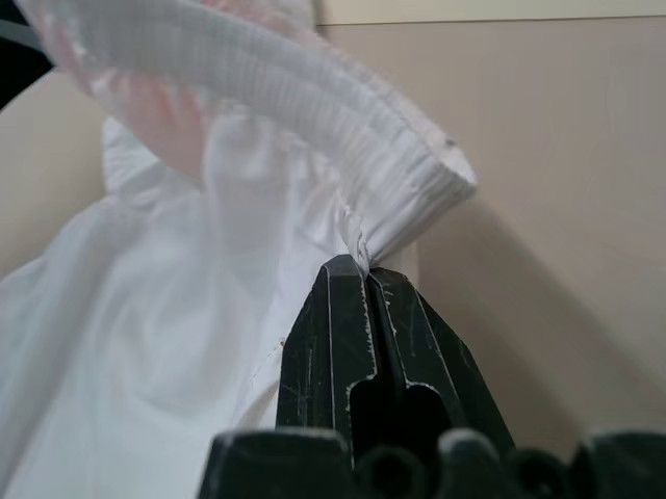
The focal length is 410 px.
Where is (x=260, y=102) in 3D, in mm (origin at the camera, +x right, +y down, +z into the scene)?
(-17, -38, 107)

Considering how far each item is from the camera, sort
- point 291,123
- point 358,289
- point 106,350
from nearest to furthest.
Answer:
point 358,289 → point 291,123 → point 106,350

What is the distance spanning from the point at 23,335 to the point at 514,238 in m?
0.311

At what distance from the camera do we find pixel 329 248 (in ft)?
0.352

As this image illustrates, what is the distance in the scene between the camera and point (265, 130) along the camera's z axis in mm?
115

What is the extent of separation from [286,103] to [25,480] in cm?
25.3

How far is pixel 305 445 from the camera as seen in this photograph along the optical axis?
0.050 m

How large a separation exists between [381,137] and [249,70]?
4.2cm

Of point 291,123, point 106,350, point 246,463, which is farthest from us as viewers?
point 106,350

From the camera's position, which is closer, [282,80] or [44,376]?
[282,80]

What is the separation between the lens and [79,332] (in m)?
0.257

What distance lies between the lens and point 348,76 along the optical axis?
0.087m

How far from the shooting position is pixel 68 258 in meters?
0.265

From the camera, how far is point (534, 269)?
158mm

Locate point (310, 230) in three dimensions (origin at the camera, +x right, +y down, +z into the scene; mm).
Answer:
(-5, -5, 113)

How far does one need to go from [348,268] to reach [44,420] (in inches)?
9.92

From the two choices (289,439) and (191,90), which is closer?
(289,439)

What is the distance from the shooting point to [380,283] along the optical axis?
74 millimetres

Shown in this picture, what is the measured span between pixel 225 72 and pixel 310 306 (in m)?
0.070

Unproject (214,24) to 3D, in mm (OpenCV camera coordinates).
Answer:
(-27, -54, 97)

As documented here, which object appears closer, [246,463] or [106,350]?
[246,463]

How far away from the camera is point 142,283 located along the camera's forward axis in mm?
229
